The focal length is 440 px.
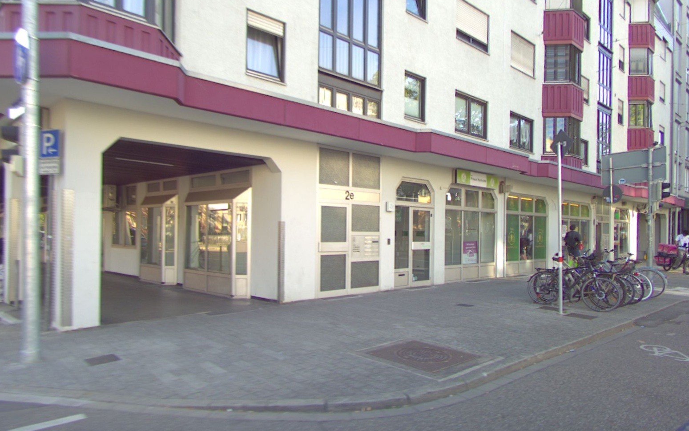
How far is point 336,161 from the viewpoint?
1023cm

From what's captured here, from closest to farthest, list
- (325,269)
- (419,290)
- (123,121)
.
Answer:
(123,121), (325,269), (419,290)

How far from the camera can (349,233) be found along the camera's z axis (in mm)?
10501

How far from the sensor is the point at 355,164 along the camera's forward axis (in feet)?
35.1

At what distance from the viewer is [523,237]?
18.8 m

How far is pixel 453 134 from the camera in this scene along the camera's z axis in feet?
37.0

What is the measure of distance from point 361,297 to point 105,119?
6.12m

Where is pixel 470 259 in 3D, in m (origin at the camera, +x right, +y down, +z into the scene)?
(4.10, 1.38, 14.68)

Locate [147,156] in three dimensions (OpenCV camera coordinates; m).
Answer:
(-4.10, -1.17, 8.98)

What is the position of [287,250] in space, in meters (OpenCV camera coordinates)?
(-1.21, 0.71, 9.25)

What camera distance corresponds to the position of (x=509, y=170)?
1468 cm

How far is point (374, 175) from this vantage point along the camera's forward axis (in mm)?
11158

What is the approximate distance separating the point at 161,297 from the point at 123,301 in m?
0.81

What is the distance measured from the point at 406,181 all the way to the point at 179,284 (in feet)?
22.6

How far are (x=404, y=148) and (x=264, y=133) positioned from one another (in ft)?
11.8

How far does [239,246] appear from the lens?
11.8 meters

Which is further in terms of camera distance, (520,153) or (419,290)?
(520,153)

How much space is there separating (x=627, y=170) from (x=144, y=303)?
589 inches

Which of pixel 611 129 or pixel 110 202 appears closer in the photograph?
pixel 110 202

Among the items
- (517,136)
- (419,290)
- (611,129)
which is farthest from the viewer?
(611,129)

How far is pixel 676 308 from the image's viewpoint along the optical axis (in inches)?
383

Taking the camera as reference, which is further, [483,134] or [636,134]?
[636,134]

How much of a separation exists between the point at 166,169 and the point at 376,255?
18.4ft
